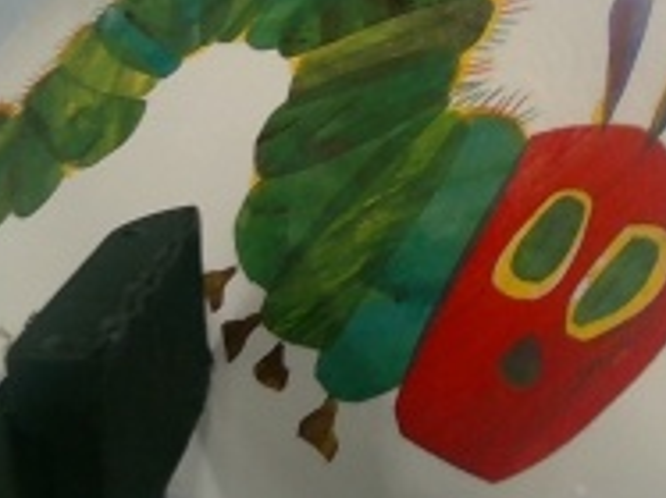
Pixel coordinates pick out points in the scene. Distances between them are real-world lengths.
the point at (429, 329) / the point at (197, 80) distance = 81 mm
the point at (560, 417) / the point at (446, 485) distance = 13 mm
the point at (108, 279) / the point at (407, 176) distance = 37 mm
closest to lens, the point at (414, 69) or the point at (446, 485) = The point at (446, 485)
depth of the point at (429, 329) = 85 mm
